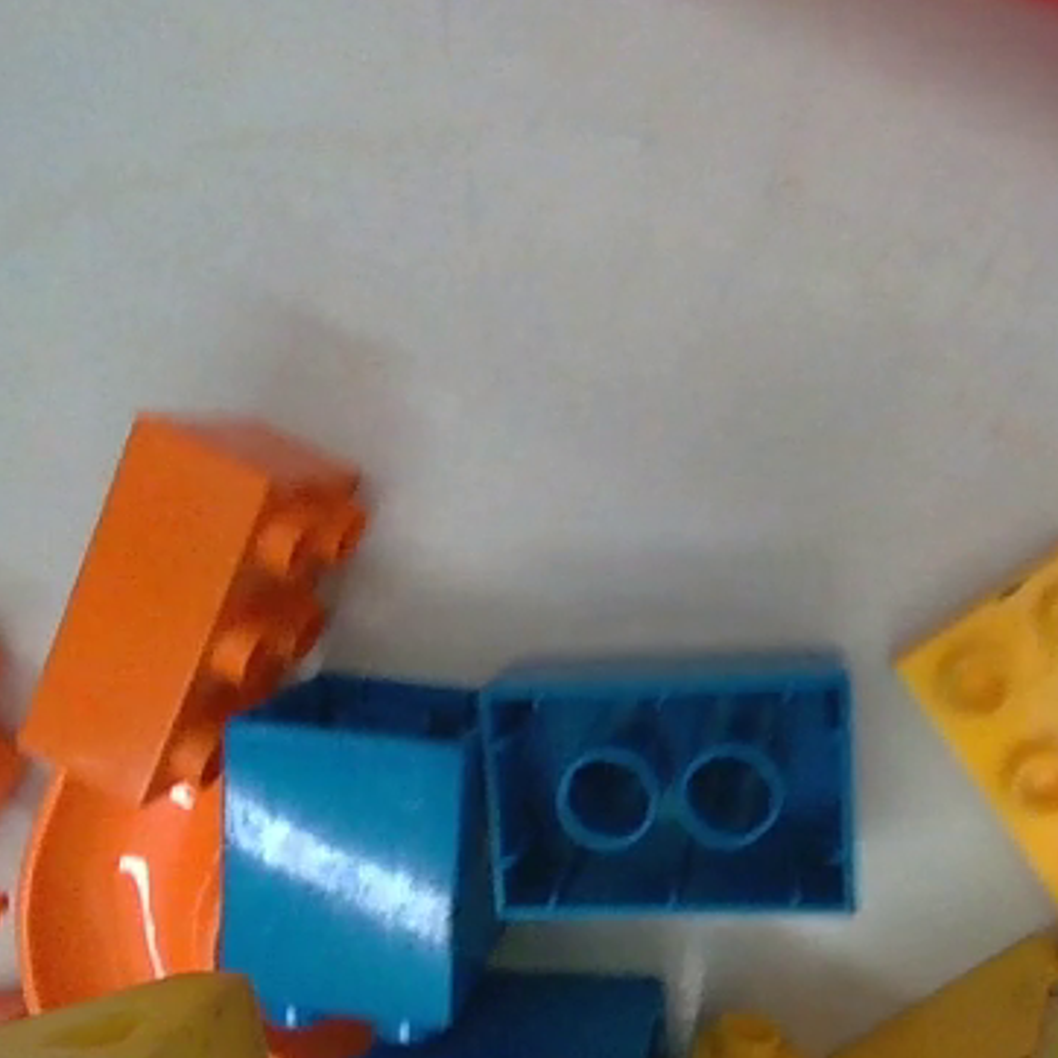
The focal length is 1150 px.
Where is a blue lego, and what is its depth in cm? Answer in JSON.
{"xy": [661, 784], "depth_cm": 15.3}
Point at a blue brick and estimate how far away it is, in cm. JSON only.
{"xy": [358, 913], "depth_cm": 14.9}
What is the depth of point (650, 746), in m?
0.153
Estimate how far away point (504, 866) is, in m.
0.153
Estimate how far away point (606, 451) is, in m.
0.167
